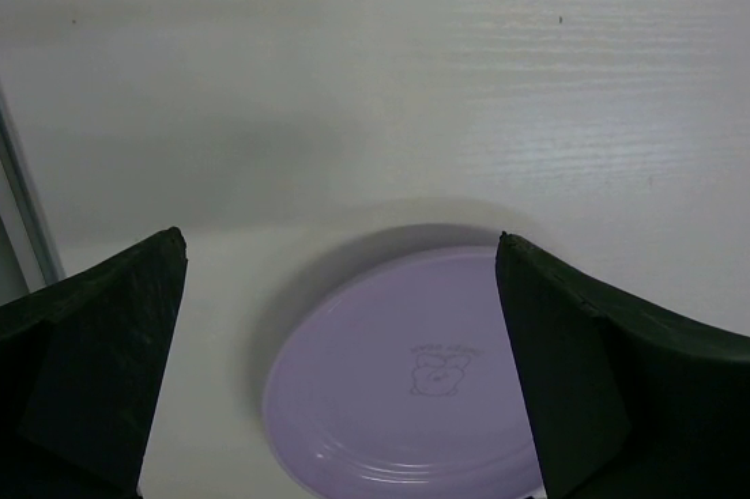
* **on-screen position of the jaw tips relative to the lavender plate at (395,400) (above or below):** above
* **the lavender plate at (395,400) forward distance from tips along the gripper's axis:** 2 cm
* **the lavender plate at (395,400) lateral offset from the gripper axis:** right 2 cm
